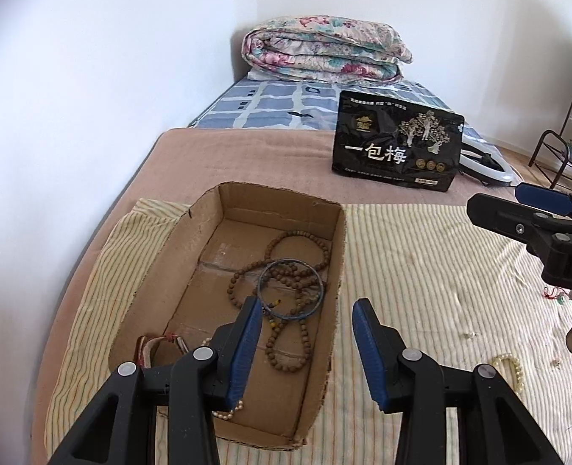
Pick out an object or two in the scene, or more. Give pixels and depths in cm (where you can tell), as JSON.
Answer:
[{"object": "blue bangle", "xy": [292, 289]}, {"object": "striped cloth", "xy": [432, 267], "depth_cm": 30.7}, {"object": "pale beaded bracelet", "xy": [510, 367]}, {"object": "shallow cardboard box", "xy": [237, 208], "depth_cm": 34.2}, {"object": "white pearl strand", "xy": [228, 415]}, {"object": "reddish bracelet", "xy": [156, 344]}]

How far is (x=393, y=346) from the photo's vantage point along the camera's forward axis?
0.08m

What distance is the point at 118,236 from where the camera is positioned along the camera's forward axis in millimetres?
338

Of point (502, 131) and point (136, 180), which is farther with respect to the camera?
point (502, 131)

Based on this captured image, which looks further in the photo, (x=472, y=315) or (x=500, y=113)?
(x=500, y=113)

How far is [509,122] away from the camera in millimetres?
1328

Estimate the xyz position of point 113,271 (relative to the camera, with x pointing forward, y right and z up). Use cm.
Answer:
(29.1, -23.0, -5.0)

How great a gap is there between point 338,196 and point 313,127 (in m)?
0.30

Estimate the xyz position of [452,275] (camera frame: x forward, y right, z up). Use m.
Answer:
(0.297, 0.223, -0.057)

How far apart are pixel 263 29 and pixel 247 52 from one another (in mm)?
122

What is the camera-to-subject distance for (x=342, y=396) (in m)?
0.21

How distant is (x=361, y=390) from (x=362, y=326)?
0.17 m

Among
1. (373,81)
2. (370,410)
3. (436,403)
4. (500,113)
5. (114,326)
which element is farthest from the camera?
(500,113)

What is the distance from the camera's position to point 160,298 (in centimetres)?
23.9

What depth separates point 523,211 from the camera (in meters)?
0.09

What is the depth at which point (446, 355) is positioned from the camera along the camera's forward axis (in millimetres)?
222

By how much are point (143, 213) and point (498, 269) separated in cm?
55.3

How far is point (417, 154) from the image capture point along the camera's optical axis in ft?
1.33
